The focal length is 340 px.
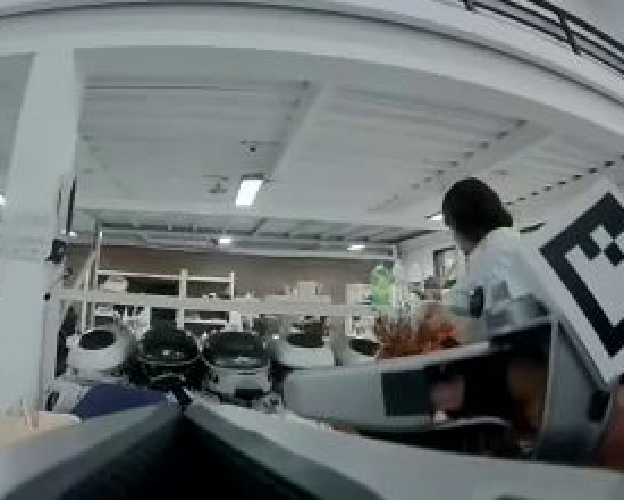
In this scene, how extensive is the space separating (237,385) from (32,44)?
76.04 inches

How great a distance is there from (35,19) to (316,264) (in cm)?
427.5

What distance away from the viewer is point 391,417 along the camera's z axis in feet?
0.538

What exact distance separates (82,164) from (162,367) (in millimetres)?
2908

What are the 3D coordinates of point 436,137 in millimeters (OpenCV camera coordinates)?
(1171, -998, 3194)

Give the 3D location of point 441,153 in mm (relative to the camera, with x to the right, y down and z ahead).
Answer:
(1326, -942, 3536)

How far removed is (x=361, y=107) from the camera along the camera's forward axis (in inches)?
103.79

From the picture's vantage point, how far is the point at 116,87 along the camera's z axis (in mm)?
1962

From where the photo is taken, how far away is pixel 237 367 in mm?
1369

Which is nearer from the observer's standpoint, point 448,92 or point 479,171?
point 448,92

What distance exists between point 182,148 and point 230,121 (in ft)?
2.287

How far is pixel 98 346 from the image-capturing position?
127.7 cm

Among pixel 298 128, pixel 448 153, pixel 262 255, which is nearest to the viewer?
pixel 298 128

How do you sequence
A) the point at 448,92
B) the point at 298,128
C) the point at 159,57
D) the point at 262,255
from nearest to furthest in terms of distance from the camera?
the point at 159,57
the point at 448,92
the point at 298,128
the point at 262,255

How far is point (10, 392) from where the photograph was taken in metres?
0.983

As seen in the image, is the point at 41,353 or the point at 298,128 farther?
the point at 298,128

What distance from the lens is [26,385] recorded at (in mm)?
1024

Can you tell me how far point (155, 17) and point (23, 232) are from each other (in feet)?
4.106

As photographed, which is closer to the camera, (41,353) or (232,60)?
(41,353)

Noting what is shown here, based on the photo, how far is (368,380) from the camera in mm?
172

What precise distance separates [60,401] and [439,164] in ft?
12.884

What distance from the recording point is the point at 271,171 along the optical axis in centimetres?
342.0

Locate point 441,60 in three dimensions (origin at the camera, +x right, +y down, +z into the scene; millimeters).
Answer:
(797, -1056, 1911)
